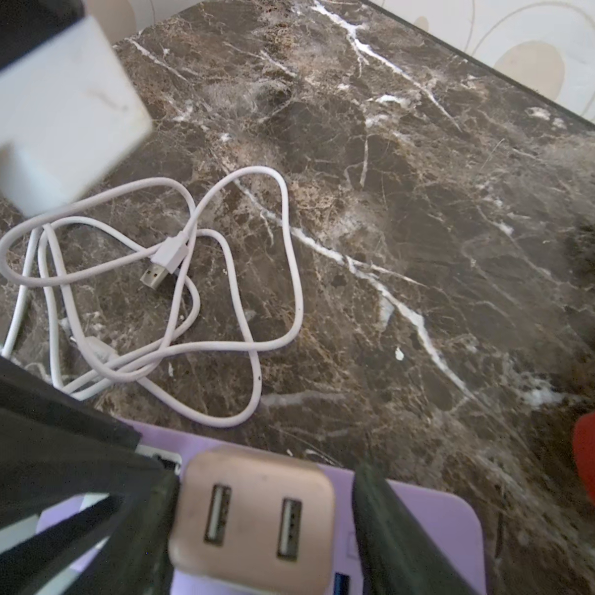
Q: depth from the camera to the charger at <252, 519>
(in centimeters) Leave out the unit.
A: 8.1
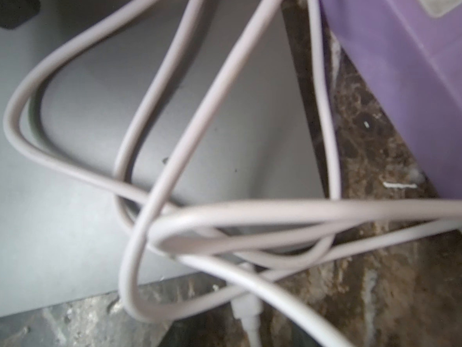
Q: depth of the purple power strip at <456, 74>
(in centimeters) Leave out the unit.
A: 7.4
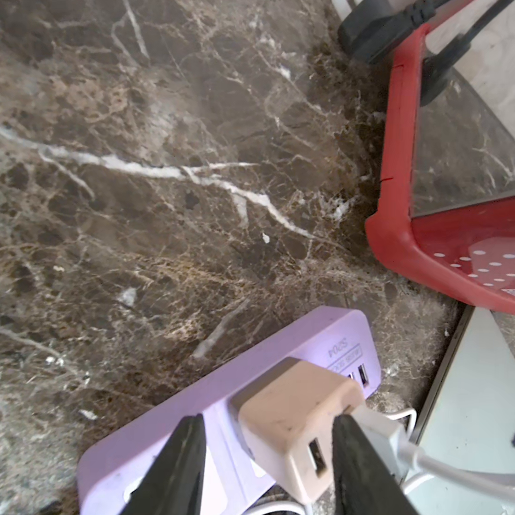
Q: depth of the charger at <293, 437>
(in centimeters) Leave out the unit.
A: 10.6
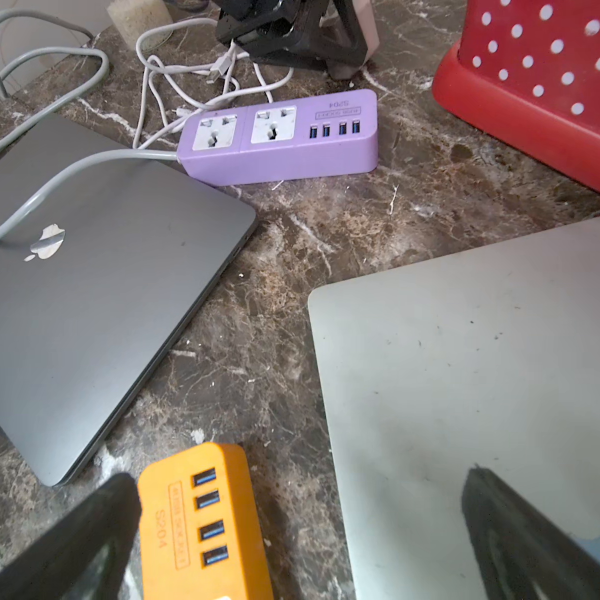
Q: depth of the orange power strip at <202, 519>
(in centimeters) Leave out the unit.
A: 16.0
